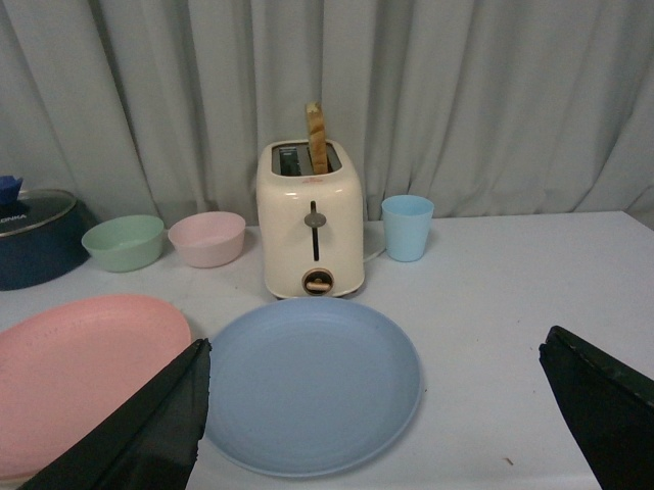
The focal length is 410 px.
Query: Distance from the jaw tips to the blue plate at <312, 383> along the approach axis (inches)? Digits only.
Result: 8.5
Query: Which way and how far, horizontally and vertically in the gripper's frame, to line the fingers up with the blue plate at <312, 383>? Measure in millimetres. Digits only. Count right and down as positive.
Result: (-24, 256)
